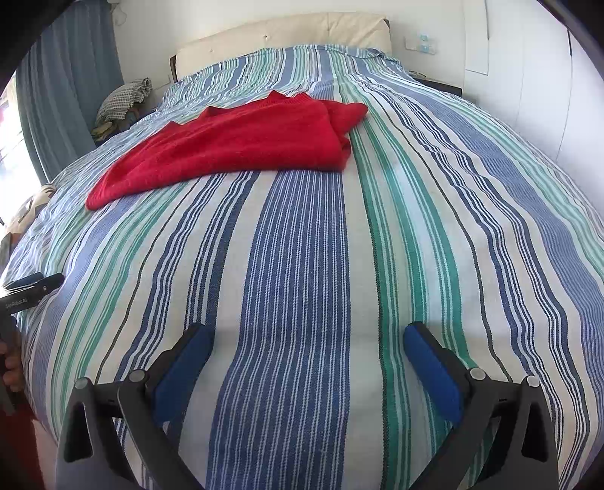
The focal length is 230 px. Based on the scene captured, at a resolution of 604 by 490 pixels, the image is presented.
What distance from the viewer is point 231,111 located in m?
0.342

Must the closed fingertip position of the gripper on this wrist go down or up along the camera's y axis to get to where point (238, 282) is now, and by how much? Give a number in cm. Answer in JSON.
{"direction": "up", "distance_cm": 2.5}

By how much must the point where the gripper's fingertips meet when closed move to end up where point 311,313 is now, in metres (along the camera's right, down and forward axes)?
(0.003, -0.013, -0.031)

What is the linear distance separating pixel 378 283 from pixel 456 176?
0.434 ft

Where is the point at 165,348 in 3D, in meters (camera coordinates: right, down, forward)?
(-0.066, 0.043, 0.092)

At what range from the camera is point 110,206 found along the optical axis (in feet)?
0.686

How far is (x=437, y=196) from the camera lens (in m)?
0.140

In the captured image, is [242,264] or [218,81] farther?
[218,81]

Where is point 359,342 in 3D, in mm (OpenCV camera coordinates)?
(23, 33, 87)

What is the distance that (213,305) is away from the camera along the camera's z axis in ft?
0.346

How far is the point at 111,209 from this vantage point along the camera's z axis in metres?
0.202

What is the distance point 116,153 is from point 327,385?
29.28 inches

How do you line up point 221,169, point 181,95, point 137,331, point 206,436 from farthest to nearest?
point 181,95
point 221,169
point 137,331
point 206,436

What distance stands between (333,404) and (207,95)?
1415mm

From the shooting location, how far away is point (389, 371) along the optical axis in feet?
0.258

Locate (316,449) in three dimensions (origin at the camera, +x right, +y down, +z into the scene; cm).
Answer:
(0.5, 6.7, 6.2)

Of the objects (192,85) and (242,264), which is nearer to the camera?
(242,264)

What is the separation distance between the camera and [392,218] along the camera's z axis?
0.132 metres

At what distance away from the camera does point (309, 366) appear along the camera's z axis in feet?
0.274

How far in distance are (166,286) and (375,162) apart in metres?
0.182

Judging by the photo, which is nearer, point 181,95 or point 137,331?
point 137,331

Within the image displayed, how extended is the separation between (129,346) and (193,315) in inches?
1.77

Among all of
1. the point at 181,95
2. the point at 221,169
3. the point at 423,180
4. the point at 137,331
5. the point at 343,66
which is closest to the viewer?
the point at 137,331

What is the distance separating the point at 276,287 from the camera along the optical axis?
4.26 inches

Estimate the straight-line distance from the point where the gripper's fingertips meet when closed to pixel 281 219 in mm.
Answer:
63

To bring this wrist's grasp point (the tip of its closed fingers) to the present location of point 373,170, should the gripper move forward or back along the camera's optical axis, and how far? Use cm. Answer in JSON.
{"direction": "forward", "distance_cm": 4.1}

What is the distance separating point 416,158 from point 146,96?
2482 millimetres
